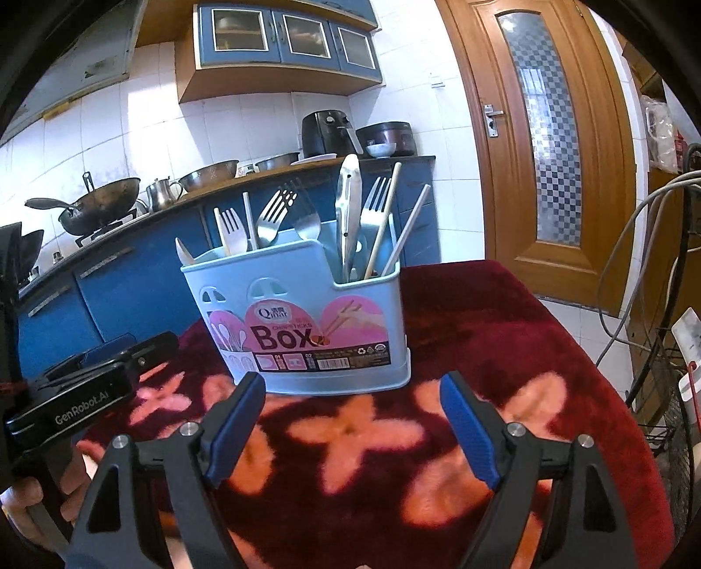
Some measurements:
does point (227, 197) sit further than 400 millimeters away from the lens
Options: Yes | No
Yes

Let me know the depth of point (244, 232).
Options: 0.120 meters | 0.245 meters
0.245 meters

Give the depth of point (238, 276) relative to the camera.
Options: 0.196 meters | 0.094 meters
0.196 meters

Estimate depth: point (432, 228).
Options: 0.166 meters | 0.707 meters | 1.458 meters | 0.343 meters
1.458 meters

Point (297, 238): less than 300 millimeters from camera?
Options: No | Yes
Yes

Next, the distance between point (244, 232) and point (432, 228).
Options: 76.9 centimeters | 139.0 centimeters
139.0 centimeters

